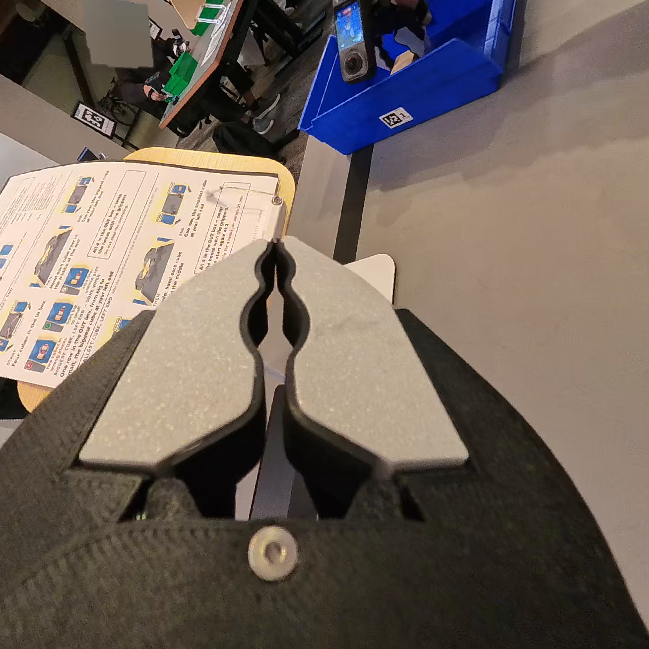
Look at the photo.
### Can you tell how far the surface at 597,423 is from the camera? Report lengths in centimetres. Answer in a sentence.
Relative to the camera, the surface at 597,423 sits at a depth of 33.2 centimetres.

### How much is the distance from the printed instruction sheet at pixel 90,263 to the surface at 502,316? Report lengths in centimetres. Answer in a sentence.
In the real scene, the printed instruction sheet at pixel 90,263 and the surface at 502,316 are separated by 43.6 centimetres, point to point.

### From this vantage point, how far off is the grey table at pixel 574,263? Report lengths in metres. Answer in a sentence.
The estimated depth of the grey table at pixel 574,263 from the camera is 0.376 metres.

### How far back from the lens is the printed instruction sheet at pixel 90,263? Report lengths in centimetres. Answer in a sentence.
The printed instruction sheet at pixel 90,263 has a depth from the camera of 41.8 centimetres.

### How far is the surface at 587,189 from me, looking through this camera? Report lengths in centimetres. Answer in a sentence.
The surface at 587,189 lies at roughly 38.6 centimetres from the camera.

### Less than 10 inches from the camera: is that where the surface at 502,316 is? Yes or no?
no

